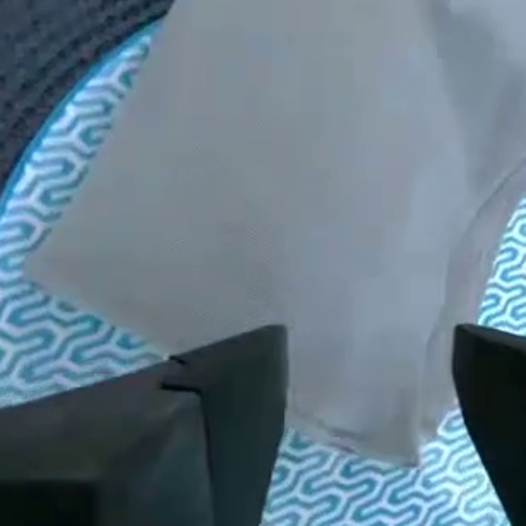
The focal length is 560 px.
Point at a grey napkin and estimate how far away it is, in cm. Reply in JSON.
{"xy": [345, 172], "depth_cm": 15.1}
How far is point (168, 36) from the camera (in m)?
0.144
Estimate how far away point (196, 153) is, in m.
0.144
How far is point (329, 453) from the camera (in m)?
0.161
